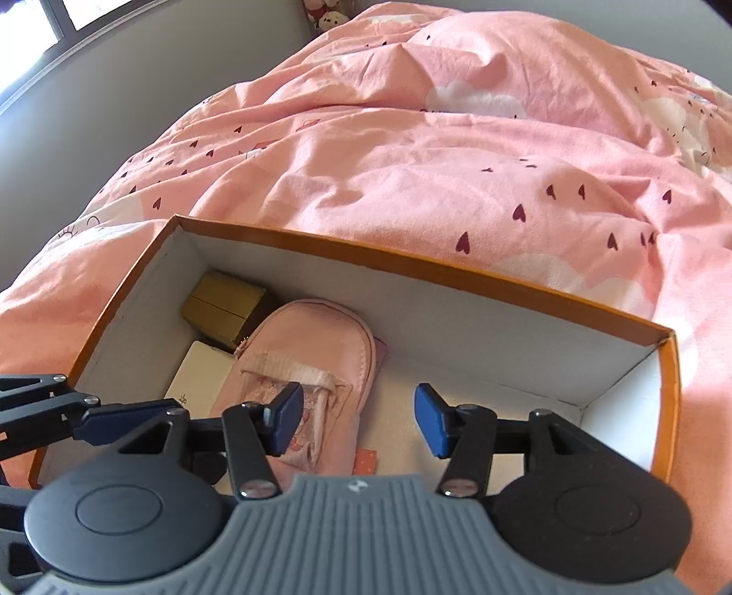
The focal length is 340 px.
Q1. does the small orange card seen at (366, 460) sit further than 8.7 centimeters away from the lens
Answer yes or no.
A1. yes

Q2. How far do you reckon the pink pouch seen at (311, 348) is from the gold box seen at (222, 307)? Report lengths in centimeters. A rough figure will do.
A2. about 8 centimeters

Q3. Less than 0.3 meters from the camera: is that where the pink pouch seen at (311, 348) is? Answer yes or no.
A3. yes

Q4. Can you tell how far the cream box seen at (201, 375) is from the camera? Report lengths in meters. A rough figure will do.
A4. about 0.23 meters

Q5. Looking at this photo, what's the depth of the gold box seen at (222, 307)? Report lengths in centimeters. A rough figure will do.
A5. about 23 centimeters

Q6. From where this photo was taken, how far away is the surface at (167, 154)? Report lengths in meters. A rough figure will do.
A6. about 0.40 meters

